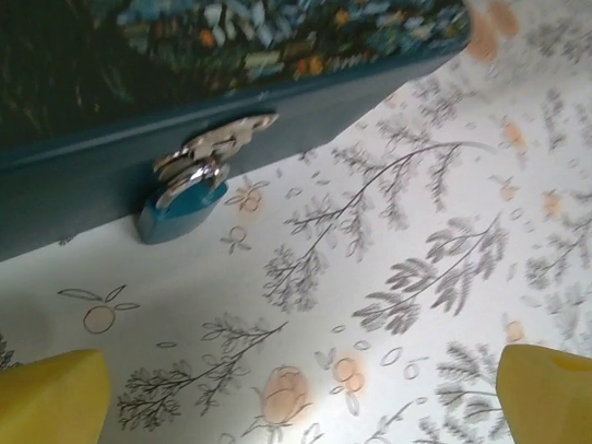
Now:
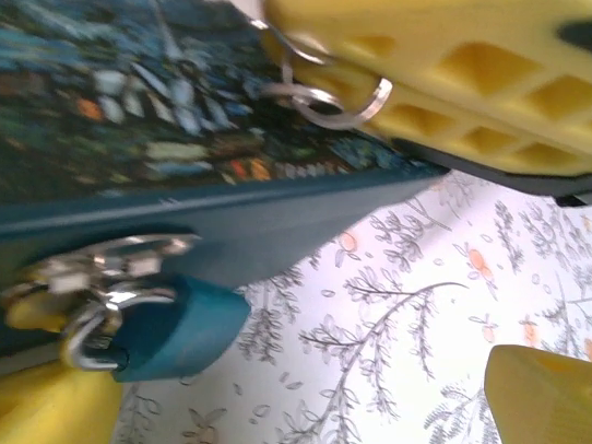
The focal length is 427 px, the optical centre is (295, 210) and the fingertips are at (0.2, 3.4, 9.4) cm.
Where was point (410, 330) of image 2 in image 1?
[430, 171]
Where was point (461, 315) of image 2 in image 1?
[483, 172]
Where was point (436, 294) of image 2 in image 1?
[462, 150]
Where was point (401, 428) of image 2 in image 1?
[406, 235]
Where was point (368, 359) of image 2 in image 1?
[388, 181]
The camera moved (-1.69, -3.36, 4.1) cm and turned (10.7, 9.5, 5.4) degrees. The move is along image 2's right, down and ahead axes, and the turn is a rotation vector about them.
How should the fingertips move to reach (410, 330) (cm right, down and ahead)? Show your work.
Same point in image 1: (430, 171)
Lens distortion: small
Without the rotation = (430, 171) rotated by (-10.7, -9.5, -5.4) degrees = (355, 242)
Disparity in y = 242 - 330 = -88 px
Pixels from centre = 242 - 210 = 32 px
Depth = (focal length * move down - pixels from centre * move ahead) / disparity = (427 * (-3.36) - 32 * 4.1) / (-88) = (-1434.72 - 131.2) / (-88) = -1565.92 / (-88) = 17.8 cm
Right of the camera = (x - centre x) * depth / focal length = (410 - 295) * 17.8 / 427 = 4.8 cm
Down from the camera = (y - centre y) * depth / focal length = (330 - 210) * 17.8 / 427 = 5.0 cm
Offset = (right, down, depth) - fingertips = (4.8, 5.0, 17.8) - (0.2, 3.4, 9.4) = (4.6, 1.6, 8.4) cm
Between the fingers? no
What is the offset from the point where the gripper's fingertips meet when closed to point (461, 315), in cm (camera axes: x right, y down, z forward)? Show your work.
Same point in image 1: (483, 172)
Lens distortion: small
Without the rotation = (483, 172) rotated by (-10.7, -9.5, -5.4) degrees = (403, 239)
Disparity in y = 239 - 315 = -76 px
Pixels from centre = 239 - 210 = 29 px
Depth = (focal length * move down - pixels from centre * move ahead) / disparity = (427 * (-3.36) - 29 * 4.1) / (-76) = (-1434.72 - 118.9) / (-76) = -1553.62 / (-76) = 20.4 cm
Right of the camera = (x - centre x) * depth / focal length = (461 - 295) * 20.4 / 427 = 7.9 cm
Down from the camera = (y - centre y) * depth / focal length = (315 - 210) * 20.4 / 427 = 5.0 cm
Offset = (right, down, depth) - fingertips = (7.9, 5.0, 20.4) - (0.2, 3.4, 9.4) = (7.7, 1.6, 11.0) cm
Between the fingers? no
